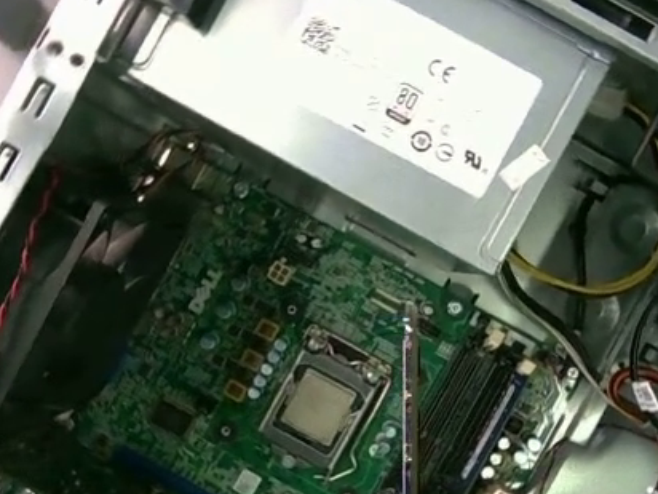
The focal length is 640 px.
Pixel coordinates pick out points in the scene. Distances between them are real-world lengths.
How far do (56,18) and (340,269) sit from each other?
18.9 centimetres

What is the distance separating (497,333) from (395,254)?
0.07m

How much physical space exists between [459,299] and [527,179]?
14.9 cm

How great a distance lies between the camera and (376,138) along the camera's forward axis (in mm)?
201

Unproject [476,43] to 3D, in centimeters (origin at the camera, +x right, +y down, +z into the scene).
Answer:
(4.7, -6.4, 19.9)

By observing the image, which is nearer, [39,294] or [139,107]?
[39,294]

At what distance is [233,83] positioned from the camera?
20.5 cm

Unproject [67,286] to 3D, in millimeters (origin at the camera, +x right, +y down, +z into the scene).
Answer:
(-91, 14, 227)

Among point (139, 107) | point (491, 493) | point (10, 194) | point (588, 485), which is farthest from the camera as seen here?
point (588, 485)

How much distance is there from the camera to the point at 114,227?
0.807 ft

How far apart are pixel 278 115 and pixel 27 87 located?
0.243 feet

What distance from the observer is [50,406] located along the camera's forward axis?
24.8cm

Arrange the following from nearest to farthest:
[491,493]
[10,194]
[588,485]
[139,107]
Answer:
[10,194] → [139,107] → [491,493] → [588,485]

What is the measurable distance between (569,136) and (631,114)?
0.278 ft

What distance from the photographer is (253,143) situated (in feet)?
0.67

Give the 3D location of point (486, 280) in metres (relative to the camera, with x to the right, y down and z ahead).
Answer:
(0.087, 0.019, 0.345)

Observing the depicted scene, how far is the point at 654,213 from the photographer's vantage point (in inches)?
13.36

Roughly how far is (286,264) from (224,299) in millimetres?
39

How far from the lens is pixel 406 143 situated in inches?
7.87

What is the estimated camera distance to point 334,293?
34.2 cm

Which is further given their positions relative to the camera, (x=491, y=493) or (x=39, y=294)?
(x=491, y=493)

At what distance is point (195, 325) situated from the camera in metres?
0.35

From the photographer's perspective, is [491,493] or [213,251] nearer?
[491,493]
